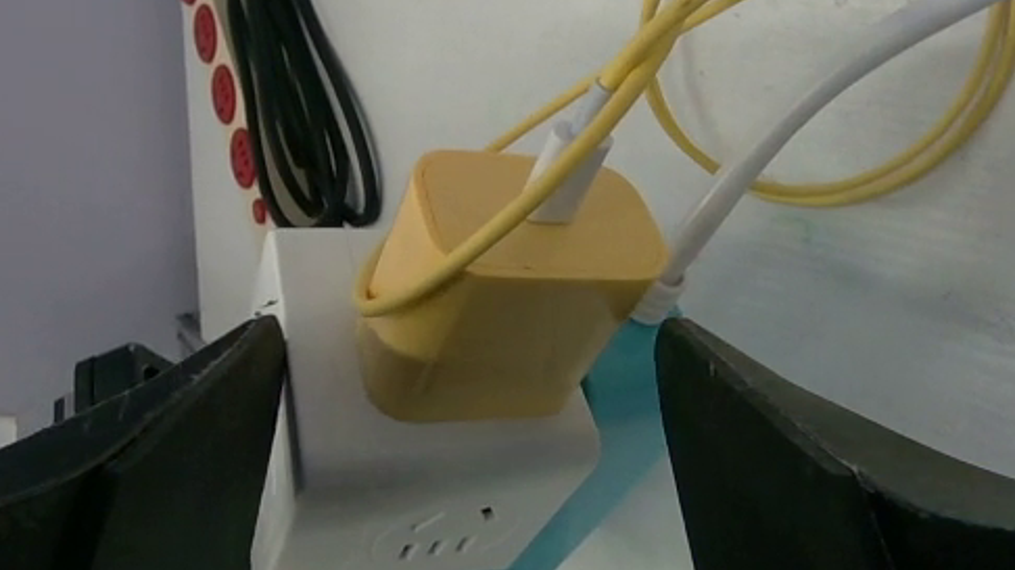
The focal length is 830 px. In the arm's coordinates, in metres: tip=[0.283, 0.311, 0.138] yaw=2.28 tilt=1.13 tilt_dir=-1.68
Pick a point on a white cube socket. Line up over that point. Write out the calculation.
White cube socket: pixel (418, 489)
Going straight down, the gripper lands at: (468, 339)
Error right in the image ≈ 0.003 m
Error up in the image ≈ -0.025 m
Image right, in the arm's axes = (cos(yaw), sin(yaw)) = (cos(2.28), sin(2.28)) = (-0.651, 0.759)
Image up, in the arm's axes = (-sin(yaw), cos(yaw)) = (-0.759, -0.651)
Move = error right × image right + error up × image up = 0.003 × (-0.651, 0.759) + (-0.025) × (-0.759, -0.651) = (0.017, 0.019) m
Goal = tip + move = (0.283, 0.311) + (0.017, 0.019) = (0.300, 0.330) m
Length of the move = √(0.017² + 0.019²) = 0.025 m
Lined up before the move (within 0.02 m)? 0.025 ≥ 0.02, so no
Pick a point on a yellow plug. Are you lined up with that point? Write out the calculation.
Yellow plug: pixel (512, 280)
Going straight down, the gripper lands at: (468, 339)
Error right in the image ≈ 0.026 m
Error up in the image ≈ 0.017 m
Image right, in the arm's axes = (cos(yaw), sin(yaw)) = (cos(2.28), sin(2.28)) = (-0.651, 0.759)
Image up, in the arm's axes = (-sin(yaw), cos(yaw)) = (-0.759, -0.651)
Move = error right × image right + error up × image up = 0.026 × (-0.651, 0.759) + 0.017 × (-0.759, -0.651) = (-0.030, 0.009) m
Goal = tip + move = (0.283, 0.311) + (-0.030, 0.009) = (0.253, 0.320) m
Length of the move = √((-0.030)² + 0.009²) = 0.031 m
Lined up (within 0.02 m)? 0.031 ≥ 0.02, so no
